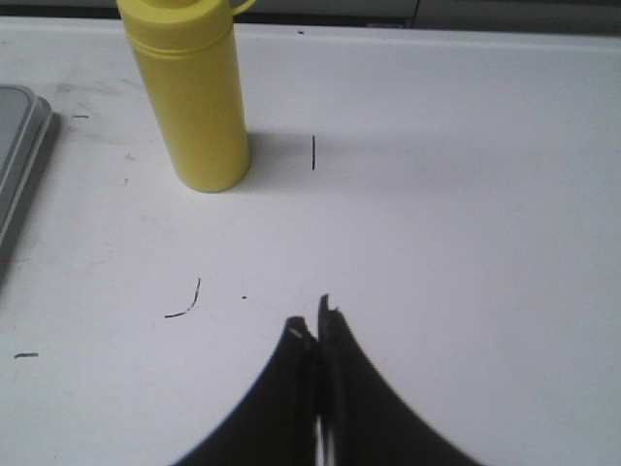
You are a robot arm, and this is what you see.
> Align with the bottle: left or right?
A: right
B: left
B: left
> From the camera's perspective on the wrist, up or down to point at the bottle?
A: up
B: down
A: up
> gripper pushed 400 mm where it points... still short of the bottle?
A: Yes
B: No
B: No
